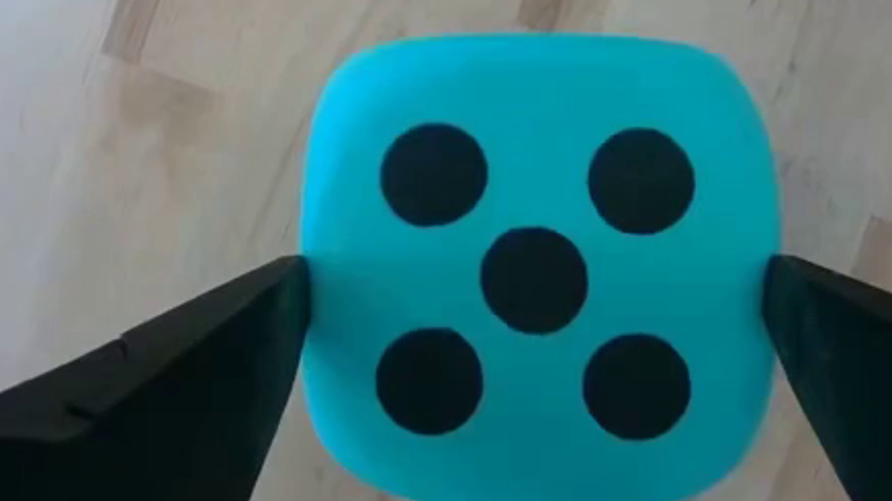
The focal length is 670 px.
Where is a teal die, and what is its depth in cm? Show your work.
Location: (537, 272)
Edge pixels: (311, 276), (762, 276)
Size in pixels = 762 − 311 = 451 px
Actual size ≈ 7.2 cm
Depth = focal length × actual size / size in pixels = 670 × 7.2 / 451 = 10.7 cm
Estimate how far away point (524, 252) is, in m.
0.104
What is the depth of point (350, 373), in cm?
10.5
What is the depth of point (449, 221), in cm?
10.5
